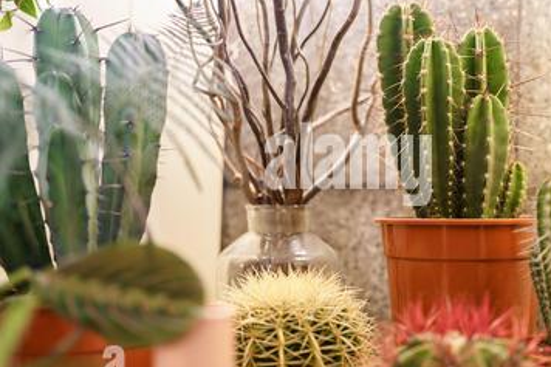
[request] how far is the green cactus with spines at pixel (84, 76) from the glass vase at pixel (274, 246) in real life
[reply] Around 0.309 m.
[request] How far is the green cactus with spines at pixel (84, 76) from where the picture was taken?
[reply] Around 0.941 m.
[request] Depth reading at the potted cactus at pixel (452, 169)?
[reply] Around 1.092 m.
[request] Guess how far the glass vase is from the lens.
[reply] Around 1.176 m.
[request] Determine whether the spot at pixel (154, 307) or the terracotta pot at pixel (460, 264) is closer to the camera.
[reply] The spot at pixel (154, 307).
[request] Distance to the spot at pixel (370, 194) exceeds distance to the spot at pixel (404, 166) by how much?
[reply] Around 0.335 m.
[request] How much distance separates the camera from the spot at pixel (270, 260)?
[reply] Around 1.169 m.
[request] Straight-line distance, the potted cactus at pixel (452, 169) to the terracotta pot at pixel (460, 264)?
[reply] Around 0.090 m.
